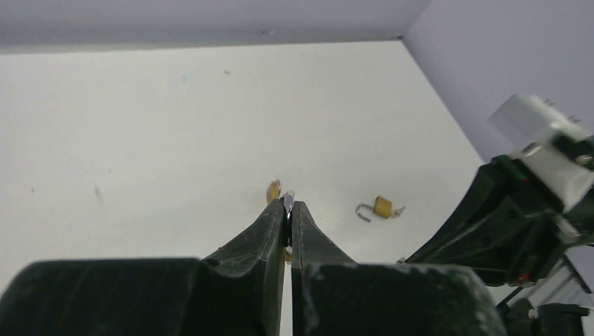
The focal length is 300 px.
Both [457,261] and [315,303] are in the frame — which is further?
[457,261]

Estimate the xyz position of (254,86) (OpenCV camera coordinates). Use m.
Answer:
(-0.095, -0.175, 0.624)

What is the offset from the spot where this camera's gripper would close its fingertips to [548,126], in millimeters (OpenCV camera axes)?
(149, -43, 26)

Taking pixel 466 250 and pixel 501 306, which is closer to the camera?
pixel 466 250

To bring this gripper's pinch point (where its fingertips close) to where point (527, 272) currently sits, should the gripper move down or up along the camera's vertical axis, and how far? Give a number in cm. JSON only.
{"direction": "down", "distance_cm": 6.5}

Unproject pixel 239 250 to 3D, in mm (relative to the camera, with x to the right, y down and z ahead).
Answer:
(-17, 22, 84)

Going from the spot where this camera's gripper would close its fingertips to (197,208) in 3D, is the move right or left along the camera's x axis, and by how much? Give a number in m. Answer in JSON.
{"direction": "left", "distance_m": 0.156}

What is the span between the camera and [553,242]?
21.8 cm

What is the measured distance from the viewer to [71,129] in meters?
0.455

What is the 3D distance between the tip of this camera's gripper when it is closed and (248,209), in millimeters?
362

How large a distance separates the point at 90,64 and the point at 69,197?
0.244 metres

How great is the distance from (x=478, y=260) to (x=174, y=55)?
1.960 ft

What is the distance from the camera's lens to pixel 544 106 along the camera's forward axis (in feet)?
0.603

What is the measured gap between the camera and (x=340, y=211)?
0.562 m

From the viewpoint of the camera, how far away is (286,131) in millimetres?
600

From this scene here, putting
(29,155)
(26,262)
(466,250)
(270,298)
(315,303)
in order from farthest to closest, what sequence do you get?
1. (29,155)
2. (26,262)
3. (466,250)
4. (270,298)
5. (315,303)

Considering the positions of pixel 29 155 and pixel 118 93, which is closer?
pixel 29 155

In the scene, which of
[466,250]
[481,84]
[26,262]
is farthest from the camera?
[481,84]

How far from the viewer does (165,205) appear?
0.456 meters

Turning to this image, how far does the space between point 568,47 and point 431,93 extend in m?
0.293

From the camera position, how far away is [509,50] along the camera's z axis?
0.722m

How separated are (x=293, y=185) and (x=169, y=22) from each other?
1.303 feet

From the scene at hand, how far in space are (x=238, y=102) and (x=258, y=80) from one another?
0.081 meters

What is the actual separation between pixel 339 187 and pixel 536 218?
391 millimetres

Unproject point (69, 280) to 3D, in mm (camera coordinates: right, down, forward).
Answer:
(-25, 12, 33)

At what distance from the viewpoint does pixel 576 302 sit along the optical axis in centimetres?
67.6

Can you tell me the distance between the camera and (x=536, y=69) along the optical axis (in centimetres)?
68.7
